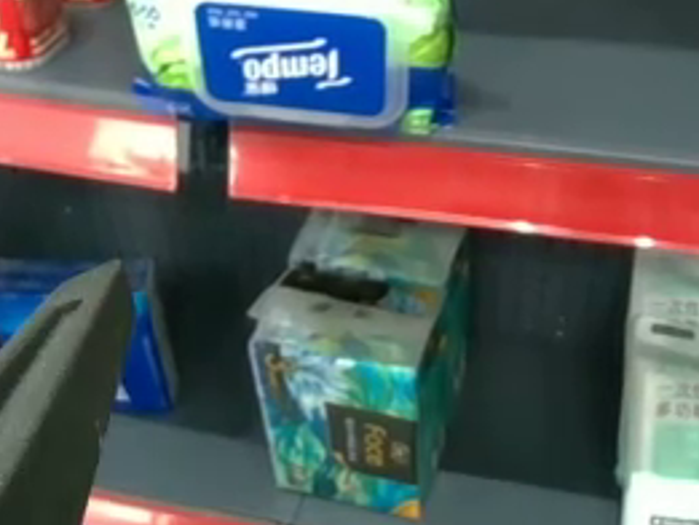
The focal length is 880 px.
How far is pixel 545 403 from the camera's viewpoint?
83.9 cm

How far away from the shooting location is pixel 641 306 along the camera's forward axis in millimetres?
772

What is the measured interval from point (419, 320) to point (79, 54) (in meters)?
0.287

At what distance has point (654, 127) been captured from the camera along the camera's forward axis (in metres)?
0.477

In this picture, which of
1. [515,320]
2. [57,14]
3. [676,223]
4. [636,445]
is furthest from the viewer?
[515,320]

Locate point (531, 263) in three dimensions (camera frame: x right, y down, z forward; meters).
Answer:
(0.180, 0.002, 0.865)

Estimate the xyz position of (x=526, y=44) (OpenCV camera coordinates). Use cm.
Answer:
(11.2, -13.7, 56.3)

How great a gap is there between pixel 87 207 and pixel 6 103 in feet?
1.412

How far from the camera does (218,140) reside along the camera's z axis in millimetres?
503

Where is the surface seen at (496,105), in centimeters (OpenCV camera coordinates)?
(8.3, -8.7, 50.0)

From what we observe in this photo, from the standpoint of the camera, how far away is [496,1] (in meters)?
0.616

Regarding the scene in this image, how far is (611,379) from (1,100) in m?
0.606

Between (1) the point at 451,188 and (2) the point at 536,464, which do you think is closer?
(1) the point at 451,188

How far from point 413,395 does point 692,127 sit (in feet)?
0.896

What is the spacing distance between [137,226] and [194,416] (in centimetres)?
21.9

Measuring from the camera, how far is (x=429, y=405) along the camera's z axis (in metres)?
0.688

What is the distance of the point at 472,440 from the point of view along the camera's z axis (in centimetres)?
80.4

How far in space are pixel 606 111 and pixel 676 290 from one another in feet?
1.128

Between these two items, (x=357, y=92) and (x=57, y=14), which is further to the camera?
(x=57, y=14)

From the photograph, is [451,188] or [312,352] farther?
[312,352]

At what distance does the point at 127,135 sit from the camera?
50.4 cm

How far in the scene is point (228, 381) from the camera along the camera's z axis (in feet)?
2.874

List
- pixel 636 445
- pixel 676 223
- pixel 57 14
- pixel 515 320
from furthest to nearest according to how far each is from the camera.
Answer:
1. pixel 515 320
2. pixel 636 445
3. pixel 57 14
4. pixel 676 223
